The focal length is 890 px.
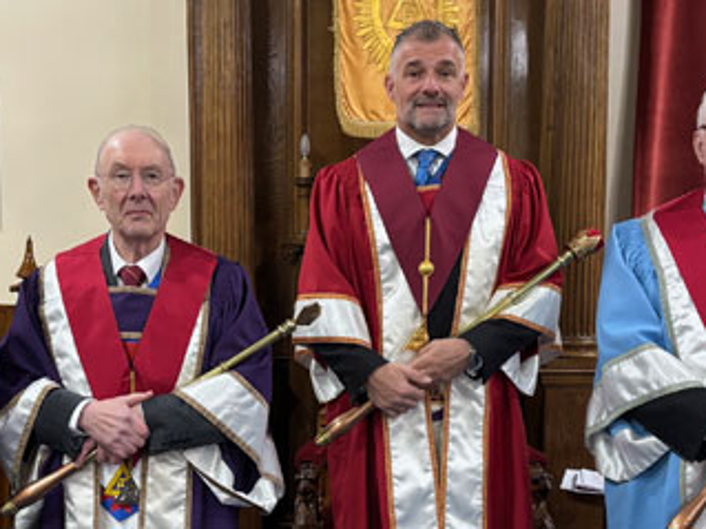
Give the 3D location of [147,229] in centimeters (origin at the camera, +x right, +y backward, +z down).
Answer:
(-55, -237, -10)

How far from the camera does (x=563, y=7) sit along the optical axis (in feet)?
12.1

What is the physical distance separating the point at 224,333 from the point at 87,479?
53 centimetres

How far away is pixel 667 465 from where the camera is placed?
2.35 metres

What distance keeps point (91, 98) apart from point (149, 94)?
28 cm

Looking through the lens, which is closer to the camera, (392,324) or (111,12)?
(392,324)

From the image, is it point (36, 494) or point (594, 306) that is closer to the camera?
point (36, 494)

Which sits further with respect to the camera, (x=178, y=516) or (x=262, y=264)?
(x=262, y=264)

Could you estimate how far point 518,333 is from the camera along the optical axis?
248cm

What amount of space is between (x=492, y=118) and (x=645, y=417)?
182cm

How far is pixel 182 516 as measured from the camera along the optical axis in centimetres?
237

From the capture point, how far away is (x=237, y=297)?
2.52 m

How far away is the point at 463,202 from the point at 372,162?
297 mm

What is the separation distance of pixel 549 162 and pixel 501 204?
124 centimetres

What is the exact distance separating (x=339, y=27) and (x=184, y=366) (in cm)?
193

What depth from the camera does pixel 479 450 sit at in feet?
8.31

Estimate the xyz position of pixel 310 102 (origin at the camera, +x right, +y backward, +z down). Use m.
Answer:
(-0.19, -3.89, -0.71)

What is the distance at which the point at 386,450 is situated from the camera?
2.52m

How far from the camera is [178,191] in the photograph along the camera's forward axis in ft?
8.22

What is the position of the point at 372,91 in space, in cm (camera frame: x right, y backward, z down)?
(8, -379, -73)

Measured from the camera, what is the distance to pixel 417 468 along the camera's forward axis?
2.51m
